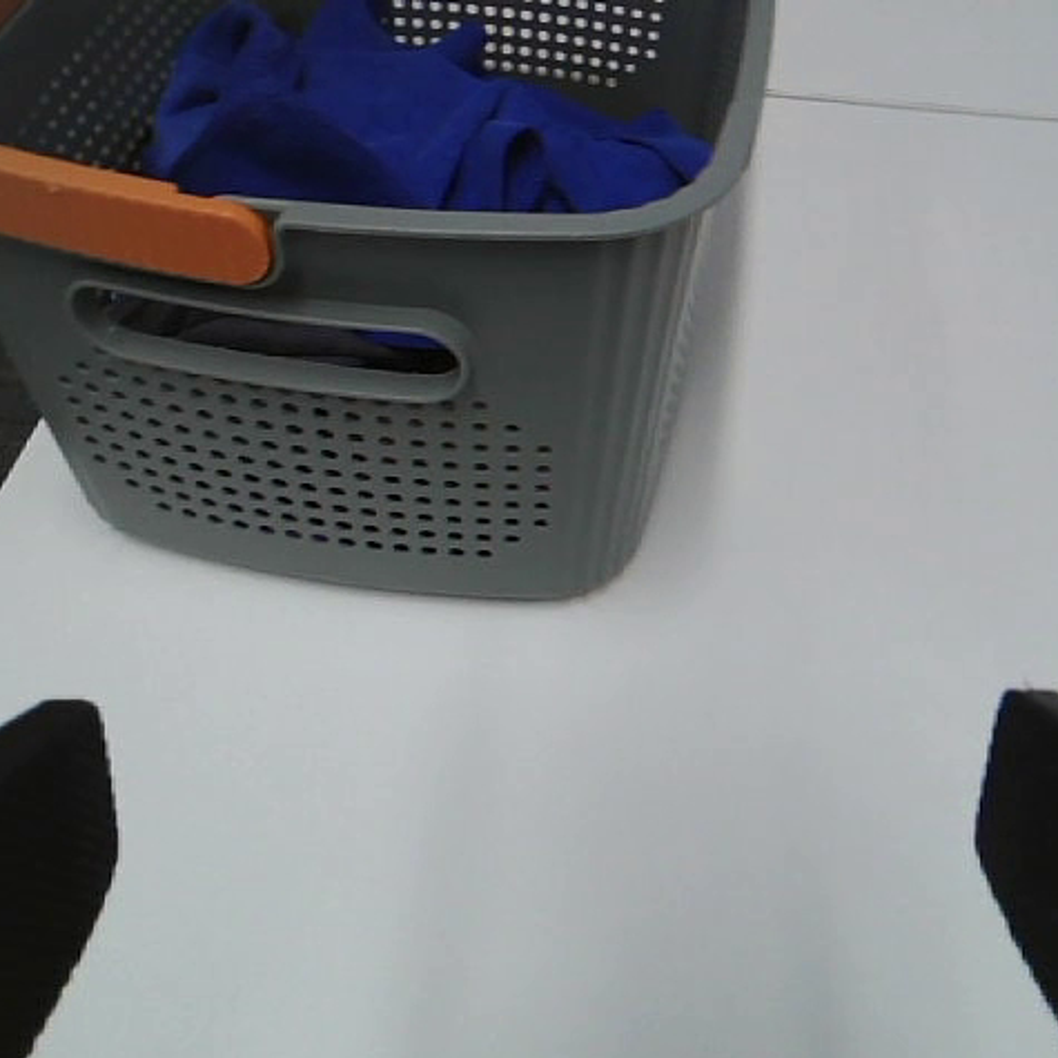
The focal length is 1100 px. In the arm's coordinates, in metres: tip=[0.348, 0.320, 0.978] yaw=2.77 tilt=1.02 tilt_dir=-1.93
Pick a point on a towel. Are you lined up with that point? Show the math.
Towel: at (408, 123)
Spot straight below the gripper: below the image
Error right in the image ≈ -0.059 m
Error up in the image ≈ 0.371 m
Image right, in the arm's axes = (cos(yaw), sin(yaw)) = (cos(2.77), sin(2.77)) = (-0.932, 0.363)
Image up, in the arm's axes = (-sin(yaw), cos(yaw)) = (-0.363, -0.932)
Move = error right × image right + error up × image up = -0.059 × (-0.932, 0.363) + 0.371 × (-0.363, -0.932) = (-0.080, -0.367) m
Goal = tip + move = (0.348, 0.320) + (-0.080, -0.367) = (0.268, -0.047) m
Length of the move = √((-0.080)² + (-0.367)²) = 0.376 m
Lined up (within 0.02 m)? 0.376 ≥ 0.02, so no
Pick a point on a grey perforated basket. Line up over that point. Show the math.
Grey perforated basket: at (399, 455)
Spot straight below the gripper: below the image
Error right in the image ≈ -0.046 m
Error up in the image ≈ 0.178 m
Image right, in the arm's axes = (cos(yaw), sin(yaw)) = (cos(2.77), sin(2.77)) = (-0.932, 0.363)
Image up, in the arm's axes = (-sin(yaw), cos(yaw)) = (-0.363, -0.932)
Move = error right × image right + error up × image up = -0.046 × (-0.932, 0.363) + 0.178 × (-0.363, -0.932) = (-0.022, -0.183) m
Goal = tip + move = (0.348, 0.320) + (-0.022, -0.183) = (0.326, 0.137) m
Length of the move = √((-0.022)² + (-0.183)²) = 0.184 m
Lined up before the move (within 0.02 m)? 0.184 ≥ 0.02, so no
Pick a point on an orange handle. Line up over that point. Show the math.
Orange handle: at (52, 190)
Spot straight below the gripper: below the image
Error right in the image ≈ -0.127 m
Error up in the image ≈ 0.186 m
Image right, in the arm's axes = (cos(yaw), sin(yaw)) = (cos(2.77), sin(2.77)) = (-0.932, 0.363)
Image up, in the arm's axes = (-sin(yaw), cos(yaw)) = (-0.363, -0.932)
Move = error right × image right + error up × image up = -0.127 × (-0.932, 0.363) + 0.186 × (-0.363, -0.932) = (0.051, -0.219) m
Goal = tip + move = (0.348, 0.320) + (0.051, -0.219) = (0.399, 0.101) m
Length of the move = √(0.051² + (-0.219)²) = 0.225 m
Lined up before the move (within 0.02 m)? 0.225 ≥ 0.02, so no
